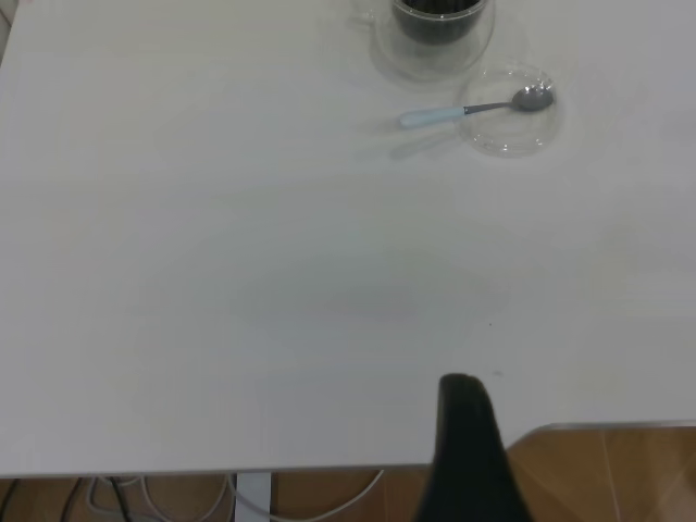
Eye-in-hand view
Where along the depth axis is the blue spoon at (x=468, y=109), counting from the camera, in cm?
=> The depth is 56.9cm.
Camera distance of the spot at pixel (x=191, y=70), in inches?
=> Roughly 23.4in from the viewpoint.
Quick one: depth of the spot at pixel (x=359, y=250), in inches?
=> It's roughly 20.3in from the lens.
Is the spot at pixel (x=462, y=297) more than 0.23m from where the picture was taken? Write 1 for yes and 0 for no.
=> 1
